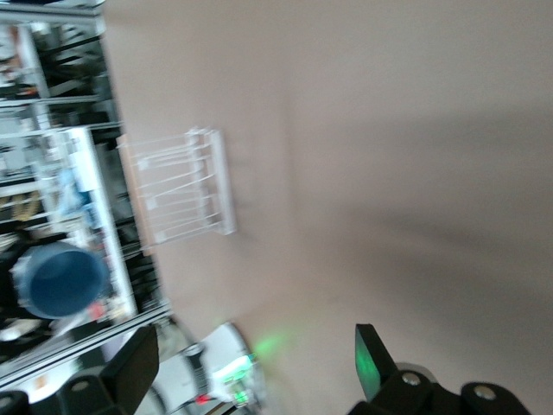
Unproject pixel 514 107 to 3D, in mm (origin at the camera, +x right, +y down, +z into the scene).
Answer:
(201, -86, 282)

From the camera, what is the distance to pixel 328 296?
555 millimetres

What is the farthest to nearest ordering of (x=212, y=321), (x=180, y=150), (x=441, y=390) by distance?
(x=212, y=321), (x=180, y=150), (x=441, y=390)

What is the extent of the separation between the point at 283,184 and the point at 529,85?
364 mm

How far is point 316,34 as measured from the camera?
0.428 metres

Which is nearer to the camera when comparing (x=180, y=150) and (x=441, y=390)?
(x=441, y=390)

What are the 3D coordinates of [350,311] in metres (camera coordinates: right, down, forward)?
(0.112, 0.161, 0.522)

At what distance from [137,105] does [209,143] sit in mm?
511

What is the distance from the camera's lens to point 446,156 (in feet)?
1.113

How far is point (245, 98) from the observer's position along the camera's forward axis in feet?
1.946

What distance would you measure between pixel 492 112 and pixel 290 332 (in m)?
0.545

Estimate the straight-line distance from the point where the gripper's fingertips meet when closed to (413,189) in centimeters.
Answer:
28.2

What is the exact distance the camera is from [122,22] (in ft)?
3.308

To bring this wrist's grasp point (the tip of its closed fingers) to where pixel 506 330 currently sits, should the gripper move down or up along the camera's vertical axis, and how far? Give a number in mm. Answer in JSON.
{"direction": "down", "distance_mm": 64}

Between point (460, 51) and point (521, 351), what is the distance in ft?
0.976

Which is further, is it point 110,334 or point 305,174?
point 110,334

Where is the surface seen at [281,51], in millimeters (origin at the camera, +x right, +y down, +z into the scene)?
(4, -231, 489)

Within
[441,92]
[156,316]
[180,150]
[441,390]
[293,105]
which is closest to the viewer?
[441,390]

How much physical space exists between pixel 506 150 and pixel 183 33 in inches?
26.31

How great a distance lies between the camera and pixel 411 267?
16.11 inches

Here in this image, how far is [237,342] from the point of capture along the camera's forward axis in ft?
2.936

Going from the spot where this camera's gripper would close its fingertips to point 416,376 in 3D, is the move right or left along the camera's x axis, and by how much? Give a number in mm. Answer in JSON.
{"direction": "right", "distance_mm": 54}

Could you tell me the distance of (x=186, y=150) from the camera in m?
0.856

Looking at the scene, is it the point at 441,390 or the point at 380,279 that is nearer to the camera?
the point at 441,390

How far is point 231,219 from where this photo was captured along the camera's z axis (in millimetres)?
764

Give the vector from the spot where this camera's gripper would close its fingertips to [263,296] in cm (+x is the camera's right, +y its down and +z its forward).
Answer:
(-2.2, 13.5, 57.7)

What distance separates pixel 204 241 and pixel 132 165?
0.318 metres
